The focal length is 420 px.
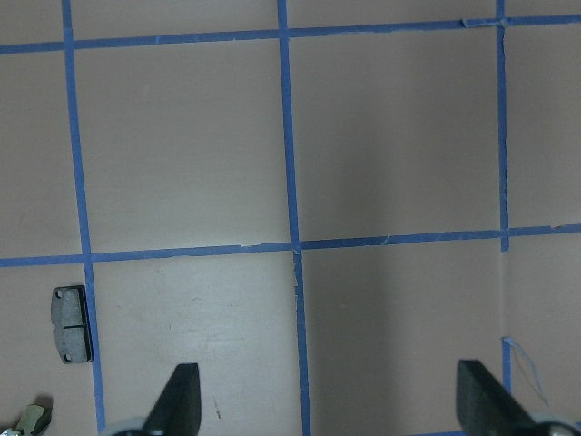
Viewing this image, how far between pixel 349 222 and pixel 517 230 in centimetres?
19.6

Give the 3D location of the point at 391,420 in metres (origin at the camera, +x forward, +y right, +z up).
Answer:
(0.500, 0.116, -0.242)

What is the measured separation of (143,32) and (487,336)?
527mm

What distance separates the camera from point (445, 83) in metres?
0.477

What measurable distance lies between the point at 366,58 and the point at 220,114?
177 mm

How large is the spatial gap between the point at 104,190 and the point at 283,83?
0.237 m

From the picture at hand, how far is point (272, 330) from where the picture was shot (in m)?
0.491

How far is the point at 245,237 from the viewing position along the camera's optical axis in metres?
0.484

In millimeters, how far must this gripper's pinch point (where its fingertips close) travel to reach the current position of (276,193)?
334

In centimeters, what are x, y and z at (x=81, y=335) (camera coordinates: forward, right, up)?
(48.0, -24.4, -13.6)

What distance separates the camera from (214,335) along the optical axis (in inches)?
19.30

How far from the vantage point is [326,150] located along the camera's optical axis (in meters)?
0.479

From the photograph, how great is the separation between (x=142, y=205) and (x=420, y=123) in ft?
1.088

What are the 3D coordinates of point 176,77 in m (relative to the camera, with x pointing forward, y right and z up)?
(0.471, -0.132, 0.157)

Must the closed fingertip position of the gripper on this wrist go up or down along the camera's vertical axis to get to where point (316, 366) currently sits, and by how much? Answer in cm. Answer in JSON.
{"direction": "down", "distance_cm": 11.7}

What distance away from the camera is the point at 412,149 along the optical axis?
1.577ft

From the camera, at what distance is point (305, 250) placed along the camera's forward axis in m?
0.486

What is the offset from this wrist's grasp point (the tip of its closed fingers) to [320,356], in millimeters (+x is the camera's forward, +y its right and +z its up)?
(334, 19, -105)

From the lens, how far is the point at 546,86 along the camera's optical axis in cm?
47.9

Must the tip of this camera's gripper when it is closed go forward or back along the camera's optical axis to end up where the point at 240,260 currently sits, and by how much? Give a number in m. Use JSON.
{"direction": "forward", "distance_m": 0.325}

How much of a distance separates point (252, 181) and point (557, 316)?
0.394 metres

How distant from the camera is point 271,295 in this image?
48.9 cm
